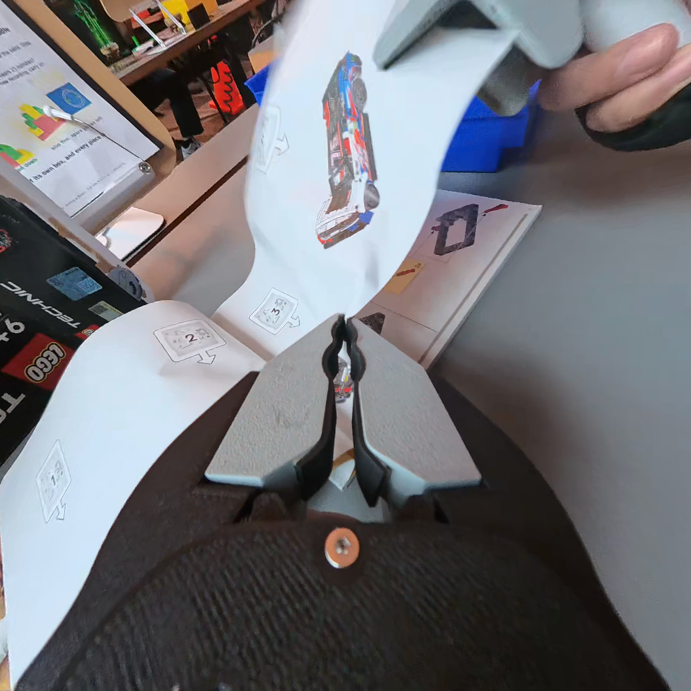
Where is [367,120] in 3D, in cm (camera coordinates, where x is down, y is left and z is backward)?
(-9.7, -0.9, -12.6)

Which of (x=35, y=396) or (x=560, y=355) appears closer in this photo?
(x=560, y=355)

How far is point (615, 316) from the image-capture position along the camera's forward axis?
0.18 meters

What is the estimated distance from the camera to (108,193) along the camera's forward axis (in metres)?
0.32

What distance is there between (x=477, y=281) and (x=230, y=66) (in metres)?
2.17

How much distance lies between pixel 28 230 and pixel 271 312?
7.01 inches

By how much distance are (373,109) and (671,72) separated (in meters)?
0.12

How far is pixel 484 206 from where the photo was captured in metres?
0.26

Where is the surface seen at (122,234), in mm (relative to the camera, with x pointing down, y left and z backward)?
(-163, 327, -426)

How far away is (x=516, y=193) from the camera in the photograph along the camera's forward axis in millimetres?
265

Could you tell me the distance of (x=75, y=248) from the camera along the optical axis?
233 millimetres

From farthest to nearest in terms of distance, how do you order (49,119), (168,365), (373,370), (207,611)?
(49,119)
(168,365)
(373,370)
(207,611)

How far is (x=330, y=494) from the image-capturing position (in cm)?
16.9

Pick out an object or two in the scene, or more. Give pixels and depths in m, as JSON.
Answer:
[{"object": "grey table", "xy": [598, 336], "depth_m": 0.178}, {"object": "open instruction booklet", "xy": [482, 239], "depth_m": 0.241}]

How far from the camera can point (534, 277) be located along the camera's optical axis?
0.21 m

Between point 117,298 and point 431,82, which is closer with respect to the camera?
point 431,82

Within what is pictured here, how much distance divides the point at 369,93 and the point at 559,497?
205 millimetres

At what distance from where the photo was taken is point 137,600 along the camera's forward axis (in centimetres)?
4.4
